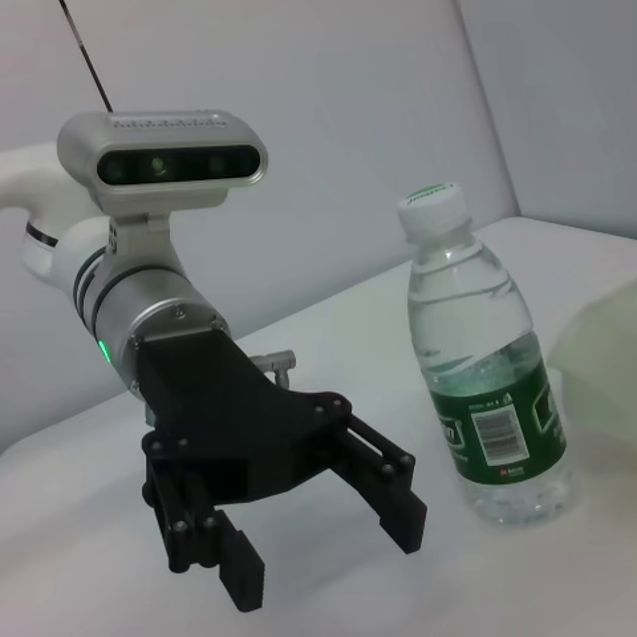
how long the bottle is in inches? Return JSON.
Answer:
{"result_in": 7.1}
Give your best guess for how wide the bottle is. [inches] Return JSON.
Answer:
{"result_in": 2.3}
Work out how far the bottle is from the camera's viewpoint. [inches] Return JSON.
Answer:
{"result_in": 15.1}
